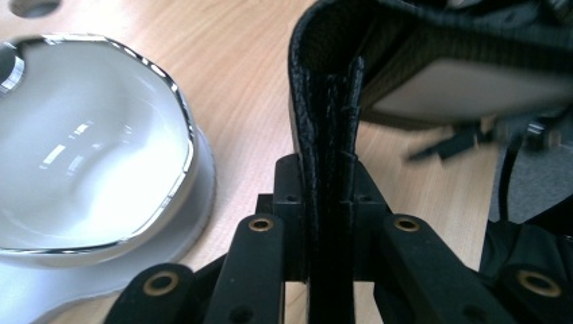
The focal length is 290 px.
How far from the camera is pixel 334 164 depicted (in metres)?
0.085

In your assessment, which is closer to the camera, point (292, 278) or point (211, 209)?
point (292, 278)

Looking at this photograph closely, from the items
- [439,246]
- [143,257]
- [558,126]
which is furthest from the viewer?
[143,257]

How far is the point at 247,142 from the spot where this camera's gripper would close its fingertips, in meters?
0.168

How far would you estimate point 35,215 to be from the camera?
0.198 meters

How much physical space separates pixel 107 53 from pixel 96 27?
19.0 cm

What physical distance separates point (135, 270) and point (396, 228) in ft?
0.645

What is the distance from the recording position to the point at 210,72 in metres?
0.307

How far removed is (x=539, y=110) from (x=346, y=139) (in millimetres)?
109

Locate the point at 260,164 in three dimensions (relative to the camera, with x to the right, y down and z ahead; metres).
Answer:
(-0.024, 0.002, 0.265)

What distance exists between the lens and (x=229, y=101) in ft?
0.958

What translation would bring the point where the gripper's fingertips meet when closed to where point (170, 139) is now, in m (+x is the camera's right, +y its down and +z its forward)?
(-0.093, -0.024, 0.098)

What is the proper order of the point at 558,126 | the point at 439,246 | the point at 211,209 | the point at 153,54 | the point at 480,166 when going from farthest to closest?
1. the point at 153,54
2. the point at 480,166
3. the point at 211,209
4. the point at 558,126
5. the point at 439,246

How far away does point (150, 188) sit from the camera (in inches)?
8.83

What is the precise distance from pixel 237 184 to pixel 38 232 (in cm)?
13.9

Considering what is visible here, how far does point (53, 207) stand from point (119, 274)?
0.069m

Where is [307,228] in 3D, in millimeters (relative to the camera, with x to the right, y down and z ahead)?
(6, 19, 82)

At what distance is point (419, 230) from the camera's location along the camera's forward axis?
70 millimetres

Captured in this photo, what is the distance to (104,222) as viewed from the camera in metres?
0.213

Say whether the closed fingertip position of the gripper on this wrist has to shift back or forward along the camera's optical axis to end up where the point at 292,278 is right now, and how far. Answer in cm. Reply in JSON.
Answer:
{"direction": "back", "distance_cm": 3.3}

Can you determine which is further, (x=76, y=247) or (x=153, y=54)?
(x=153, y=54)

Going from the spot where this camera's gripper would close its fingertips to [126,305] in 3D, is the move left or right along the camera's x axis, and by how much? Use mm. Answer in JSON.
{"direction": "left", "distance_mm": 39}

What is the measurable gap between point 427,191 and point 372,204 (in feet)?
0.711

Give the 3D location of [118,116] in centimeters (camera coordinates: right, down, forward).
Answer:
(-12.7, -3.4, 22.0)

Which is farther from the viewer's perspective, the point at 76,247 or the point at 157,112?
the point at 157,112

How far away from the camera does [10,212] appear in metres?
0.187

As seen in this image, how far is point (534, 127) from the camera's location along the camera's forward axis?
147 millimetres
